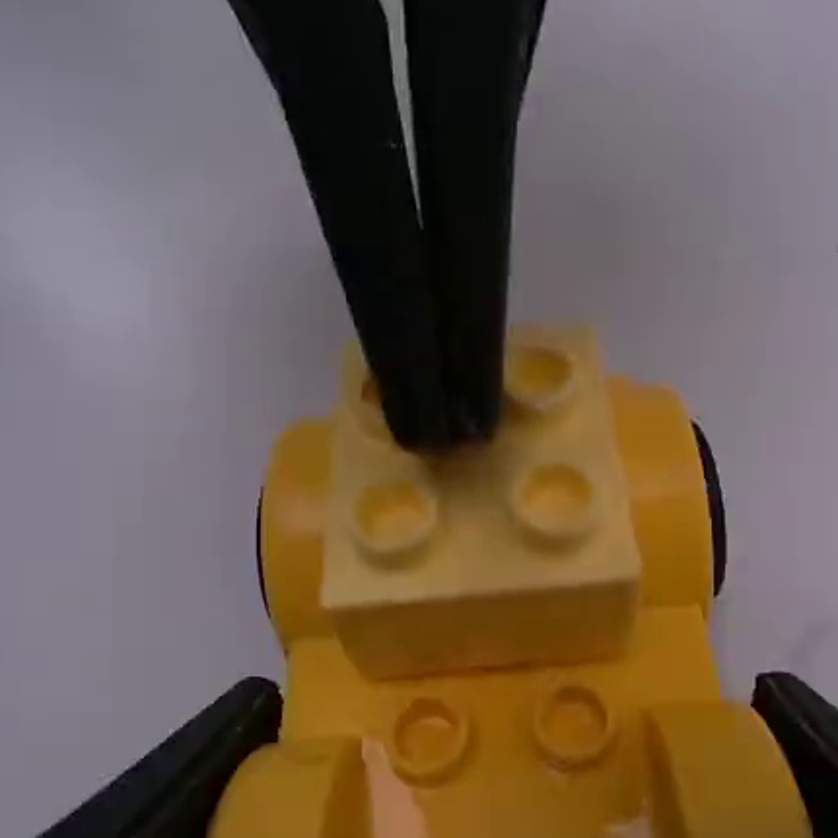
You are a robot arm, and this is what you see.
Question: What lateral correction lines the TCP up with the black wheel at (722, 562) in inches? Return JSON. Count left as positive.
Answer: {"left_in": -1.1}

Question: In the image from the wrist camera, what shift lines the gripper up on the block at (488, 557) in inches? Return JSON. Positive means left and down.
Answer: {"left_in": 0.2, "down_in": -1.1}

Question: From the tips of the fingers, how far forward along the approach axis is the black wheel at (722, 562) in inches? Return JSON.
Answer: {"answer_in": 0.7}

